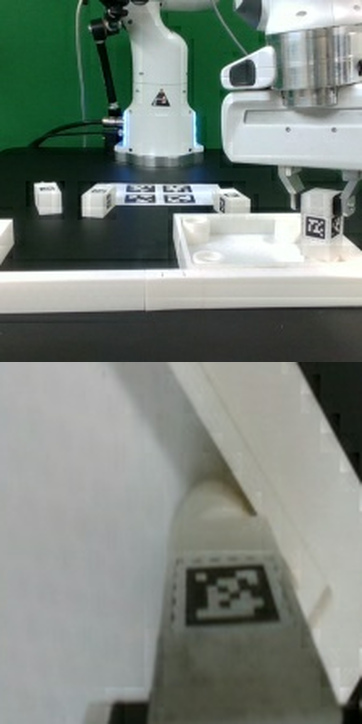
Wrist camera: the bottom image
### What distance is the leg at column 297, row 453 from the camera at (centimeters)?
11.9 centimeters

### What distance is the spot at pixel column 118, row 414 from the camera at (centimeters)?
14.3 centimeters

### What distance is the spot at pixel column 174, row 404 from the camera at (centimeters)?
14.3 centimeters

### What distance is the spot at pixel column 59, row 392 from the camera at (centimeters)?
14.2 centimeters

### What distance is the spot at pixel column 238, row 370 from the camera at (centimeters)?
11.5 centimeters

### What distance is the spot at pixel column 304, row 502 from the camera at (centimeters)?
12.1 centimeters

